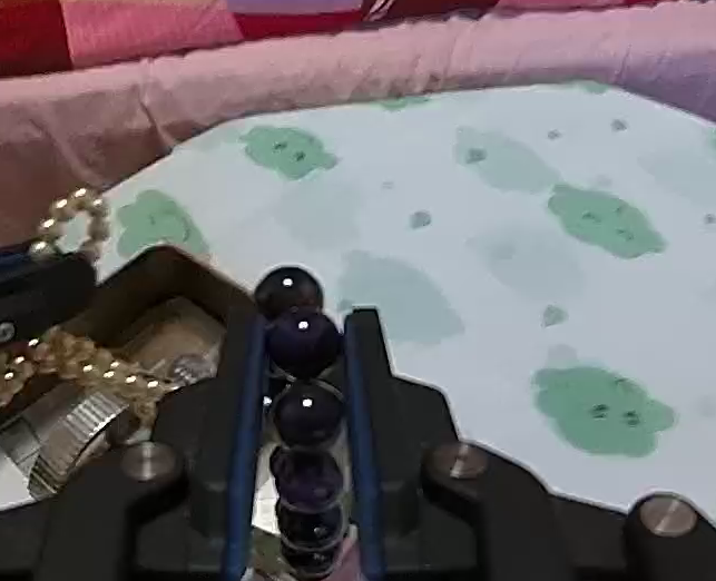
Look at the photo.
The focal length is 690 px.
checking depth order, the surface at (322, 367) or the surface at (447, 297) nearer the camera?
Looks like the surface at (322, 367).

depth check: the surface at (444, 464) beyond the surface at (507, 278)? Yes or no?
no

is the surface at (467, 569) nearer to camera compared to the surface at (9, 441)
Yes or no?
yes

Can you estimate how far the surface at (507, 278) is from the surface at (322, 367)?
Somewhere around 23.6cm.

Estimate the camera's range to the surface at (85, 430).
The surface at (85, 430) sits about 26.5cm away.

Now find how far the surface at (467, 569) is from the surface at (447, 297).
I get 26.7cm.

